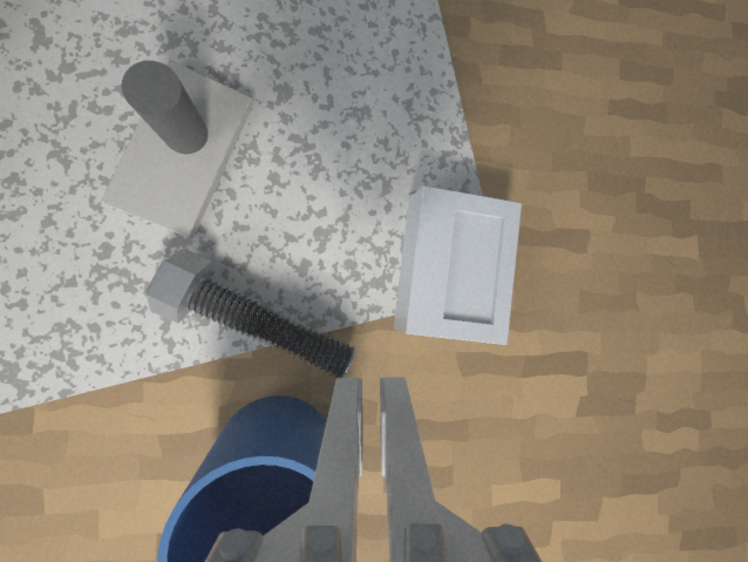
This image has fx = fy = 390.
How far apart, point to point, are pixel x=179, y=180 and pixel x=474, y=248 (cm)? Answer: Approximately 16cm
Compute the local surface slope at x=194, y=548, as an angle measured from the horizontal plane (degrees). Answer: Approximately 90°
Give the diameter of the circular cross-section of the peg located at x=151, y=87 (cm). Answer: Approximately 2cm
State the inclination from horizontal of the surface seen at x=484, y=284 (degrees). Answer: Approximately 0°
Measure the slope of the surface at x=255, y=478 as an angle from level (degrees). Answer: Approximately 0°
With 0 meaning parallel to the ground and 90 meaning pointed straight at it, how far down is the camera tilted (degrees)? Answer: Approximately 80°
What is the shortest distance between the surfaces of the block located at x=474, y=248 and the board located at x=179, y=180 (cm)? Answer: Approximately 10cm
